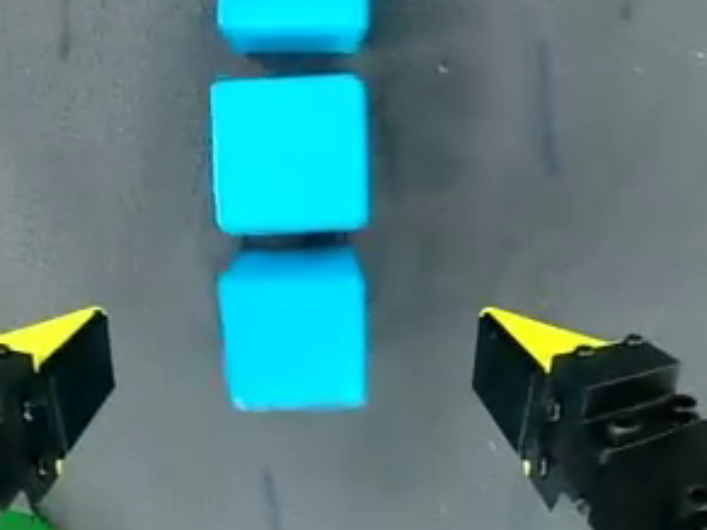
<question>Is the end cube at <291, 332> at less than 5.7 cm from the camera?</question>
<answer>no</answer>
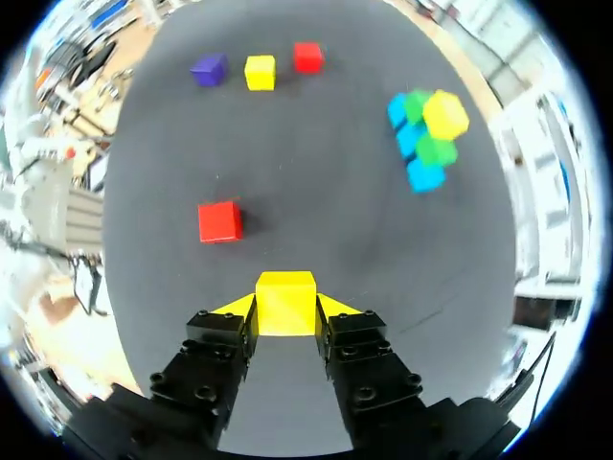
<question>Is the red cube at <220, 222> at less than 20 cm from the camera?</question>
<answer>yes</answer>
